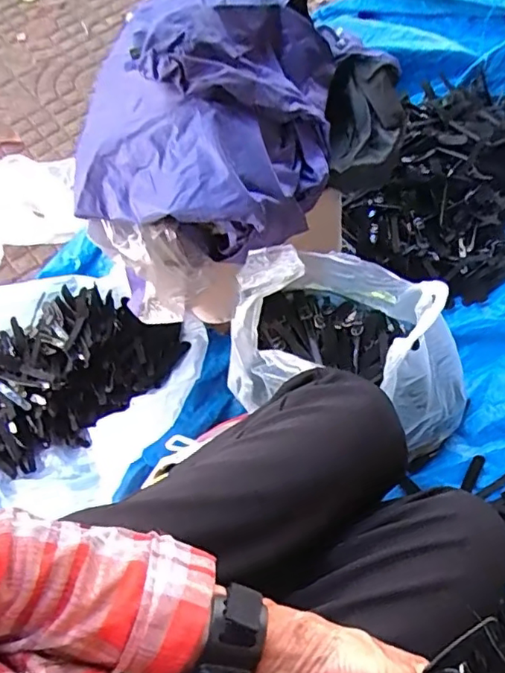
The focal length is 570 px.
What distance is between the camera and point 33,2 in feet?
5.235

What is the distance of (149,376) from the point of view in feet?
2.907

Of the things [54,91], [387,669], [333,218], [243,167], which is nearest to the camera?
[387,669]

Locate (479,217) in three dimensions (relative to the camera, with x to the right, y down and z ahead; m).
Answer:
(0.392, -0.203, 0.990)

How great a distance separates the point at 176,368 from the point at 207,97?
407 millimetres

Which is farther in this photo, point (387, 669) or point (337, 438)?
point (337, 438)

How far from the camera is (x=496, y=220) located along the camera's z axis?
99.4 centimetres

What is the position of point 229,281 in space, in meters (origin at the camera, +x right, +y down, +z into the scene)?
(-0.031, -0.076, 0.830)

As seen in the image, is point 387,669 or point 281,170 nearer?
point 387,669

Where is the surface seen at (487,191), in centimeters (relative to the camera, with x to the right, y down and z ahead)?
(41.2, -25.0, 100.9)

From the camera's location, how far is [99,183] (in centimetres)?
69.2

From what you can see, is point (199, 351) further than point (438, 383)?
Yes

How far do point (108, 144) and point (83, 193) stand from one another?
2.60 inches

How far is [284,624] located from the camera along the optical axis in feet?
1.135

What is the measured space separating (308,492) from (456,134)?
33.48 inches

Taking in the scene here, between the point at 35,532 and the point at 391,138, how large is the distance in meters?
0.684

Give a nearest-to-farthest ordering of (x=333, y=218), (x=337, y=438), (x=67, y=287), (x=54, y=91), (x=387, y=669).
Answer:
(x=387, y=669)
(x=337, y=438)
(x=333, y=218)
(x=67, y=287)
(x=54, y=91)

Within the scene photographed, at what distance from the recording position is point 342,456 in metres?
0.450

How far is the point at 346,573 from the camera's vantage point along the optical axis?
42.1 centimetres

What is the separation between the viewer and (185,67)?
0.634m

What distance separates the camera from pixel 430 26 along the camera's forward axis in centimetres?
135.3

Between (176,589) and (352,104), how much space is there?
0.694m

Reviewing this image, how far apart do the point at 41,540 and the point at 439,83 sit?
47.99 inches
